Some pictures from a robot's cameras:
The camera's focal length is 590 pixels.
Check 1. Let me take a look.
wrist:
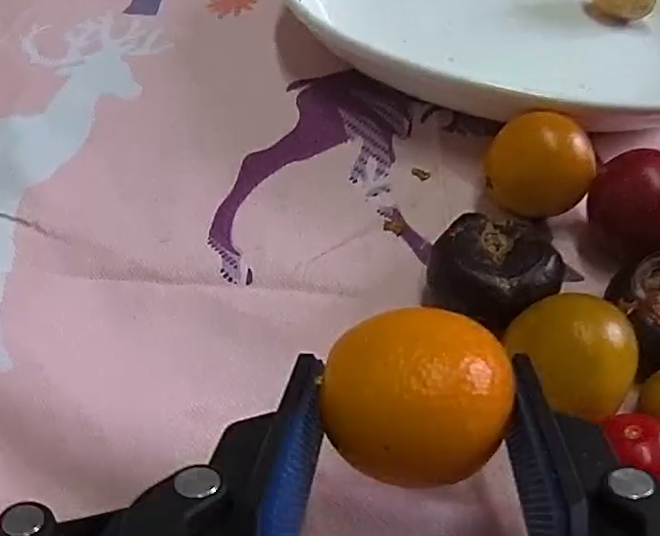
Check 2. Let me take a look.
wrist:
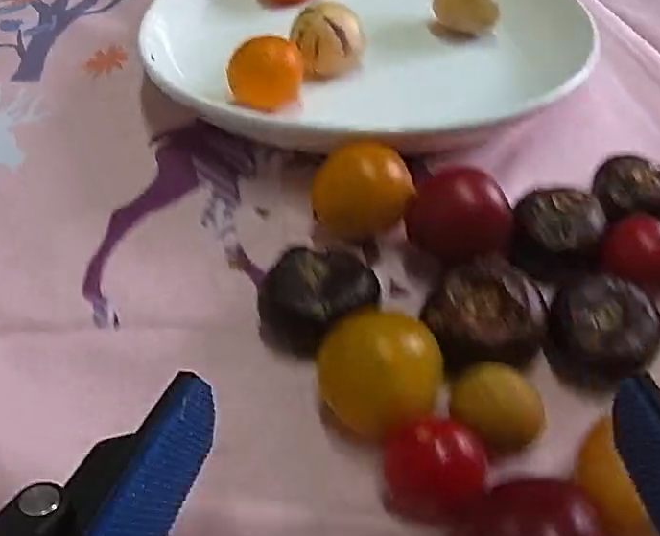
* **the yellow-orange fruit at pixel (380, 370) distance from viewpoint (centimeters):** 16.2
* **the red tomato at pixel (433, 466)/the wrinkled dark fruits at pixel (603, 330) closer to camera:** red tomato
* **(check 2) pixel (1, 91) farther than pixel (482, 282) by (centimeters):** 14.1
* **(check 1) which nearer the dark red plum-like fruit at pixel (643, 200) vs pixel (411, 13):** dark red plum-like fruit at pixel (643, 200)
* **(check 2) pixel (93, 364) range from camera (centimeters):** 20.0
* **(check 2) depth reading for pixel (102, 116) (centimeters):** 30.3
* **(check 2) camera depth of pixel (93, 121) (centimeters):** 30.0
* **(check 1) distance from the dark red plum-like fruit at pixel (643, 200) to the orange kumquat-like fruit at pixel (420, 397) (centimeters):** 11.5
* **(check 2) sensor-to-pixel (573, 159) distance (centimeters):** 26.1
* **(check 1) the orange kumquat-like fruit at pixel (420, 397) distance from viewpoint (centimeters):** 9.9
